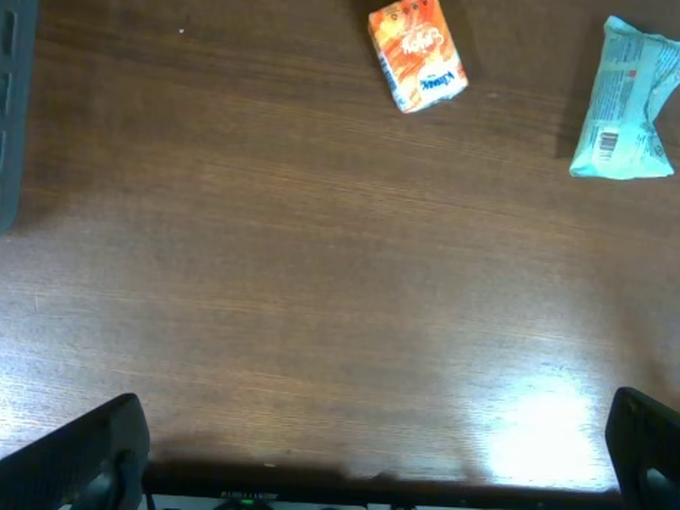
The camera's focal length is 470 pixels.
Move the jaws to point at the packet located at (x=649, y=63): how far each way?
A. right: 21 cm / up: 5 cm
B. left: 21 cm / up: 5 cm
C. left: 21 cm / down: 5 cm
D. right: 21 cm / down: 5 cm
=> A
Move the jaws to point at the orange carton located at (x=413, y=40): how far each way?
A. left: 2 cm / down: 6 cm
B. right: 2 cm / up: 6 cm
C. right: 2 cm / down: 6 cm
D. left: 2 cm / up: 6 cm
=> B
What's the approach-axis offset to the packet located at (x=649, y=63) from the fingertips?
A. 4 cm
B. 8 cm
C. 32 cm
D. 16 cm
=> C
How far must the end effector move forward until its tips are level with the orange carton?
A. 30 cm
B. 62 cm
=> A
